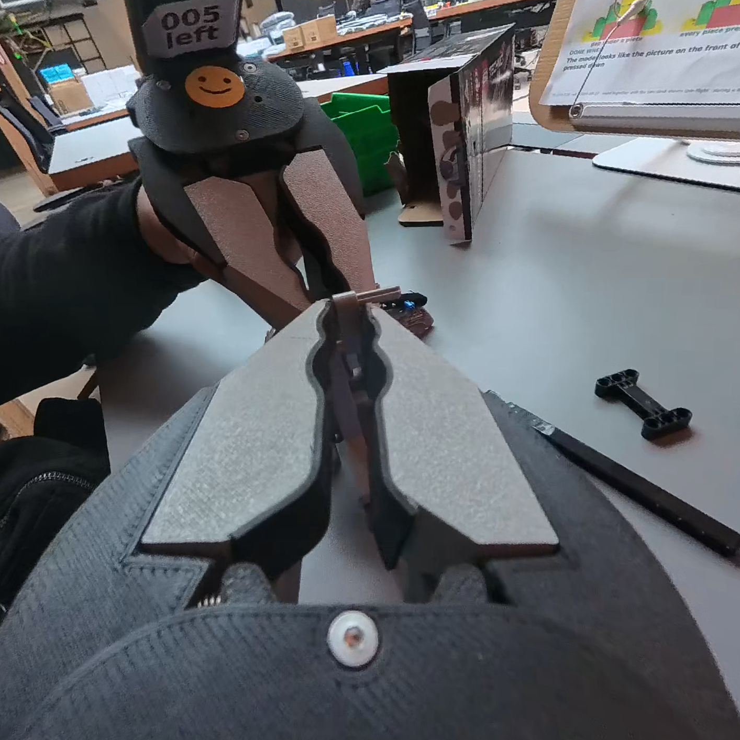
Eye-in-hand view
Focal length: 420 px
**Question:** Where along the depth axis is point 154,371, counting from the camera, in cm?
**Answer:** Maybe 33.0 centimetres.

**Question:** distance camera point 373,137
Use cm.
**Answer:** 50.4 centimetres, roughly.

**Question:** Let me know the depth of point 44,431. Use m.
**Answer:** 0.343 metres or so.

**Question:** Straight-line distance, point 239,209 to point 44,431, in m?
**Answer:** approx 0.303 metres

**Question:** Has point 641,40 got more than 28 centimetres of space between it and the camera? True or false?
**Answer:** True.

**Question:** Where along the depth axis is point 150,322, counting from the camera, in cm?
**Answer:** Looks like 33.2 centimetres.

